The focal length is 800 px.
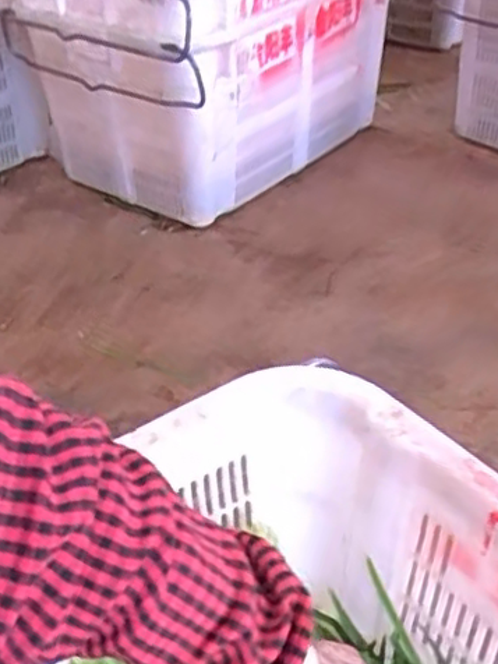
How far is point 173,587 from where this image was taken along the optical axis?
409 mm

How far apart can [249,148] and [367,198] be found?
23.7 cm

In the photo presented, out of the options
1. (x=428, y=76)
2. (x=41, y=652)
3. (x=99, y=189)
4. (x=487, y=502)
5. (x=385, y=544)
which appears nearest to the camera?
(x=41, y=652)

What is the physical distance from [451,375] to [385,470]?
2.023 feet

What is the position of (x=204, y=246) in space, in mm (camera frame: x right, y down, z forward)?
(-78, -150, 1404)

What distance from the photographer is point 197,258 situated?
137.6cm

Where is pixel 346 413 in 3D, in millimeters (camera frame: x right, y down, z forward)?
(68, 57, 567)

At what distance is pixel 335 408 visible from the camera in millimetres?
573

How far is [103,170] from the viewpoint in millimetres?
1462

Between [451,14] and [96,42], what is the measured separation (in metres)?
0.668

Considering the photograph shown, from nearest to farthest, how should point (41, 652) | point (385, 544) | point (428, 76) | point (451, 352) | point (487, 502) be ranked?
point (41, 652) < point (487, 502) < point (385, 544) < point (451, 352) < point (428, 76)

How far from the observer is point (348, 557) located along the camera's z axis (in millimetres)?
637

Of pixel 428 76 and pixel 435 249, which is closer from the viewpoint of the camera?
pixel 435 249

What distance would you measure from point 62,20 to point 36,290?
0.436 metres

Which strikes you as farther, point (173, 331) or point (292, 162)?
point (292, 162)

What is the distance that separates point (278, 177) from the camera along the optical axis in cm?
152.2

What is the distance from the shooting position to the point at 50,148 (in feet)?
5.307

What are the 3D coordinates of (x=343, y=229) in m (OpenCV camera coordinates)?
(0.164, -0.178, 1.404)

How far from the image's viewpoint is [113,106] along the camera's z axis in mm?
1317

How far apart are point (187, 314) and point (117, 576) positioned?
2.824 feet

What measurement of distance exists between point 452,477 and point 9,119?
130.1 centimetres

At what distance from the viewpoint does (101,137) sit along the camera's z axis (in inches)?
55.10

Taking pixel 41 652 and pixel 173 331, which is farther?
pixel 173 331
